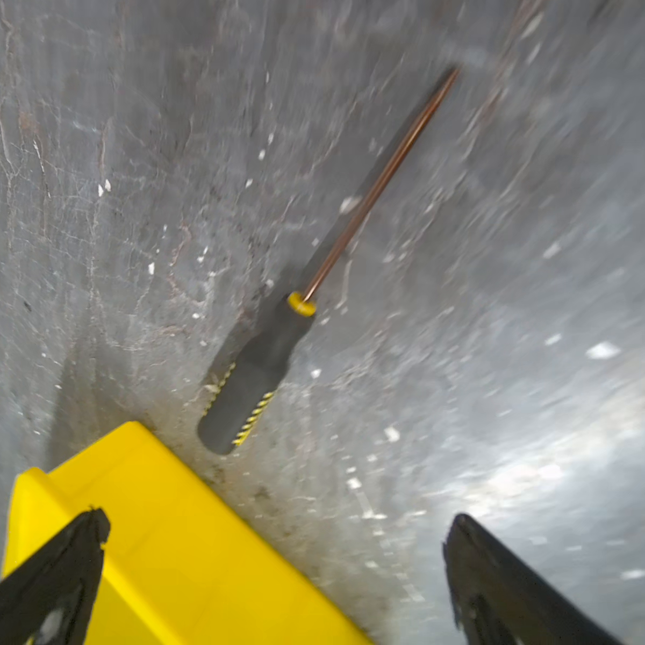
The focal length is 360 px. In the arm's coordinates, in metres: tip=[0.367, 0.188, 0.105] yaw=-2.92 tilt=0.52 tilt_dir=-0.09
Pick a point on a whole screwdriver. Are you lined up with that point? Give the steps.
Whole screwdriver: pixel (259, 371)
Going straight down, the gripper lands at: (368, 378)
Gap right in the picture ≈ -0.045 m
Gap up in the picture ≈ 0.004 m
Picture right, in the arm's axes = (cos(yaw), sin(yaw)) = (cos(-2.92), sin(-2.92)) = (-0.976, -0.220)
Picture up, in the arm's axes = (-sin(yaw), cos(yaw)) = (0.220, -0.976)
Move = gap right × picture right + gap up × picture up = -0.045 × (-0.976, -0.220) + 0.004 × (0.220, -0.976) = (0.045, 0.006) m
New position = tip + move = (0.367, 0.188) + (0.045, 0.006) = (0.412, 0.194) m
Distance to move = √(0.045² + 0.006²) = 0.045 m
Lined up (within 0.02 m)? 0.045 ≥ 0.02, so no
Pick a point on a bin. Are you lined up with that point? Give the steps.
Bin: pixel (172, 531)
Going straight down, the gripper lands at: (368, 378)
Gap right in the picture ≈ -0.095 m
Gap up in the picture ≈ -0.095 m
Picture right, in the arm's axes = (cos(yaw), sin(yaw)) = (cos(-2.92), sin(-2.92)) = (-0.976, -0.220)
Picture up, in the arm's axes = (-sin(yaw), cos(yaw)) = (0.220, -0.976)
Move = gap right × picture right + gap up × picture up = -0.095 × (-0.976, -0.220) + (-0.095) × (0.220, -0.976) = (0.072, 0.114) m
New position = tip + move = (0.367, 0.188) + (0.072, 0.114) = (0.439, 0.302) m
Distance to move = √(0.072² + 0.114²) = 0.135 m
Lined up (within 0.02 m)? 0.135 ≥ 0.02, so no
